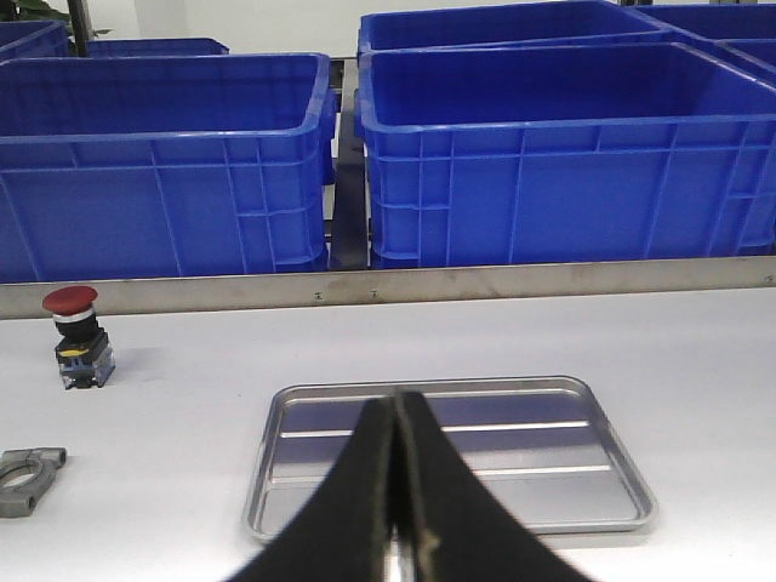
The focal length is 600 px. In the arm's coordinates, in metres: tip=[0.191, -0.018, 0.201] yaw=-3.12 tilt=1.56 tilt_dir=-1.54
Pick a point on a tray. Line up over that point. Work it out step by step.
Tray: at (285, 418)
Where the gripper would land: below the picture
Offset right in the picture ~ -0.082 m
Offset up in the picture ~ 0.272 m
Picture right, in the arm's axes = (cos(yaw), sin(yaw)) = (cos(-3.12), sin(-3.12)) = (-1.000, -0.022)
Picture up, in the arm's axes = (-sin(yaw), cos(yaw)) = (0.022, -1.000)
Move = offset right * picture right + offset up * picture up = -0.082 * (-1.000, -0.022) + 0.272 * (0.022, -1.000) = (0.088, -0.270) m
Target = tip + move = (0.191, -0.018) + (0.088, -0.270) = (0.279, -0.288) m
Distance to move = sqrt(0.088**2 + (-0.270)**2) = 0.284 m
Lined up to begin with (within 0.02 m)? 0.284 >= 0.02, so no
